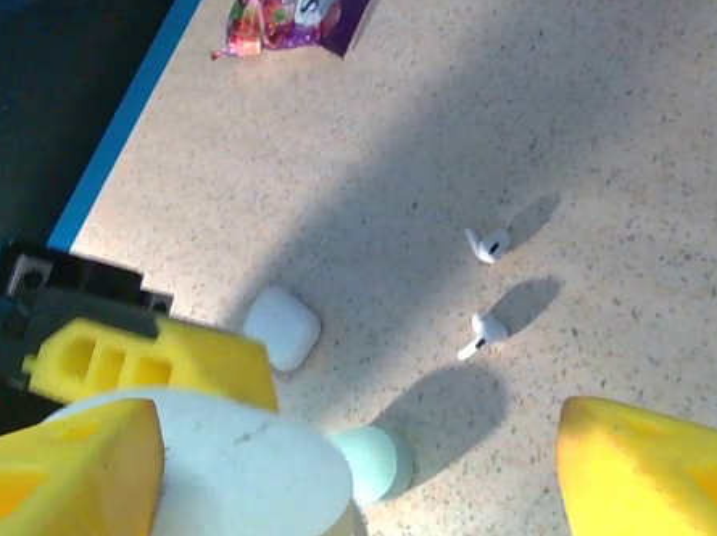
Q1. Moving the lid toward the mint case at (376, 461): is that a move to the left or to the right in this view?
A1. right

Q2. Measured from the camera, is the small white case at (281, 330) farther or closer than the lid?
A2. farther

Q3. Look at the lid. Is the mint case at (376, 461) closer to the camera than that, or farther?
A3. farther

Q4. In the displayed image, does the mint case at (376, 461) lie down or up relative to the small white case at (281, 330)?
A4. down

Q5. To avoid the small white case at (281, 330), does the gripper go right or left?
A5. right

